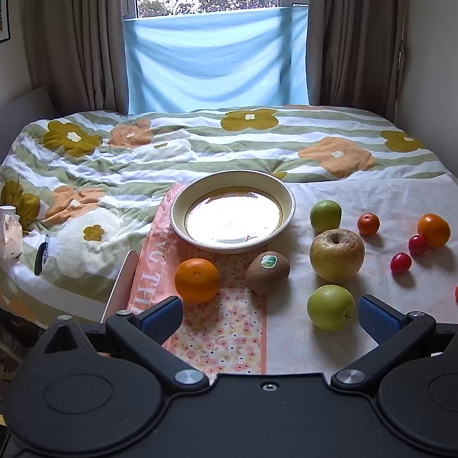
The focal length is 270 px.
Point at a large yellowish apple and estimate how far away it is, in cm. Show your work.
Position in the image: (337, 251)
Edges: (309, 255), (364, 255)
Size in pixels = 364 - 309 = 55 px
Real size ≈ 7.0 cm
Depth = focal length × real size / size in pixels = 270 × 7.0 / 55 = 34.4 cm
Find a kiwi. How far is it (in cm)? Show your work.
Position in the image: (268, 269)
Edges: (249, 289), (283, 255)
Size in pixels = √((283 - 249)² + (289 - 255)²) = 48 px
Real size ≈ 6.1 cm
Depth = focal length × real size / size in pixels = 270 × 6.1 / 48 = 34.3 cm
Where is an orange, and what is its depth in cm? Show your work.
Position in the image: (197, 279)
Edges: (174, 280), (220, 280)
Size in pixels = 220 - 174 = 46 px
Real size ≈ 5.7 cm
Depth = focal length × real size / size in pixels = 270 × 5.7 / 46 = 33.5 cm
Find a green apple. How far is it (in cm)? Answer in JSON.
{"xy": [331, 304], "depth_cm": 28.9}
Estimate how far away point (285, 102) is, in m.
1.625
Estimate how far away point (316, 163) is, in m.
0.930
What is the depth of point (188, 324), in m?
0.315
